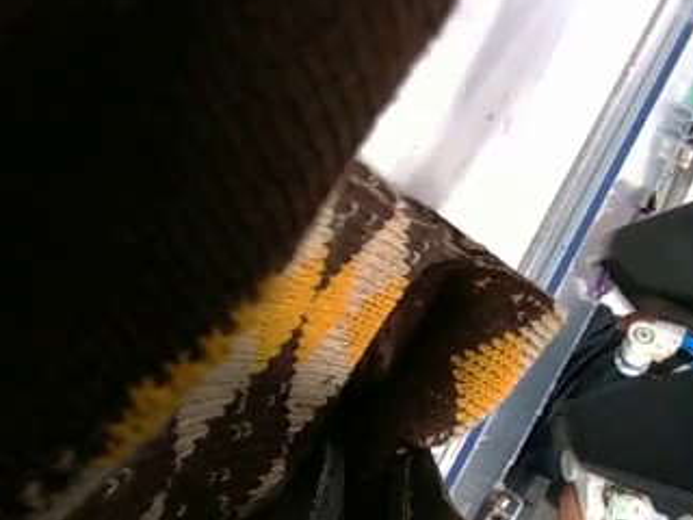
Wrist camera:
Please report the distance between the lens and the point at (98, 375). I need it in inches. Round it. Format: JSON
Answer: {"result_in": 3}
What's the z-distance of the point at (297, 198) from the camera, in inches? Round it. Format: JSON
Answer: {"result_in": 3}
Is the point at (154, 263) at a shallower depth than the point at (380, 326)? Format: JSON
Answer: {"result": true}
Need depth of the point at (540, 139) from the camera. I need it in inches. Round it. Format: JSON
Answer: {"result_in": 9}
